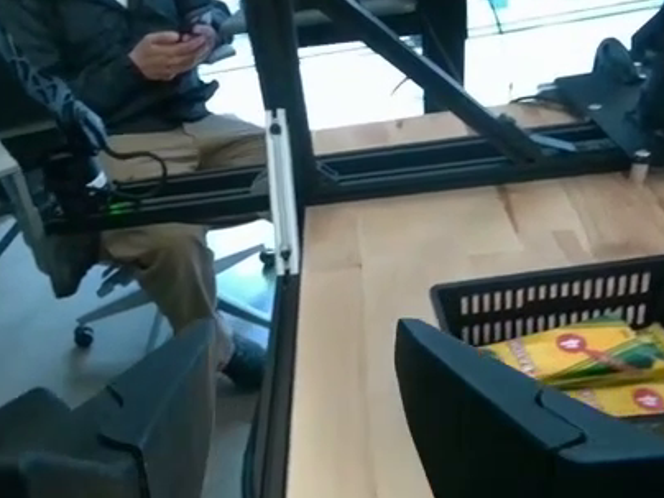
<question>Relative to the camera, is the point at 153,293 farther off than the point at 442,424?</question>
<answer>yes</answer>
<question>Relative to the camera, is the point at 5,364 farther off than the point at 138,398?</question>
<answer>yes</answer>
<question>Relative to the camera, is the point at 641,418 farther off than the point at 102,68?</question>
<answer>no</answer>
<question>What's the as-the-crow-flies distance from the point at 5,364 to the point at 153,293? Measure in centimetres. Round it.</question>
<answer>89 cm</answer>
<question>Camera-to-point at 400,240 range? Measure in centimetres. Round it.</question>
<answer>49 cm</answer>
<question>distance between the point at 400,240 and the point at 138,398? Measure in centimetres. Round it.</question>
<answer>43 cm</answer>
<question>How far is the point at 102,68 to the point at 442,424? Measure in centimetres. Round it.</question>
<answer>120 cm</answer>
